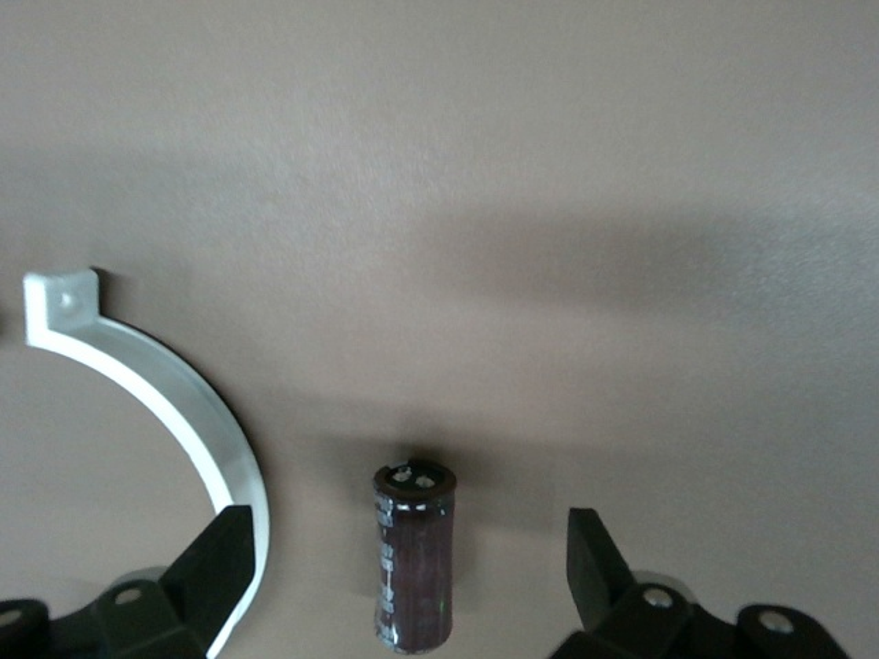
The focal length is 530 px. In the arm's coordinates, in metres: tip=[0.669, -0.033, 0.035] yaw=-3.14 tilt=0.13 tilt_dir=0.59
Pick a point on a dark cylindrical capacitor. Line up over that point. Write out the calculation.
Dark cylindrical capacitor: at (414, 553)
Spot straight below the gripper: (416, 516)
Error right in the image ≈ -0.001 m
Error up in the image ≈ -0.014 m
Image right, in the arm's axes = (cos(yaw), sin(yaw)) = (cos(-3.14), sin(-3.14)) = (-1.000, -0.002)
Image up, in the arm's axes = (-sin(yaw), cos(yaw)) = (0.002, -1.000)
Move = error right * image right + error up * image up = -0.001 * (-1.000, -0.002) + (-0.014) * (0.002, -1.000) = (0.001, 0.014) m
Goal = tip + move = (0.669, -0.033) + (0.001, 0.014) = (0.670, -0.019) m
Distance to move = sqrt(0.001^2 + 0.014^2) = 0.014 m
Lined up before moving (within 0.02 m)? 0.014 < 0.02, so yes
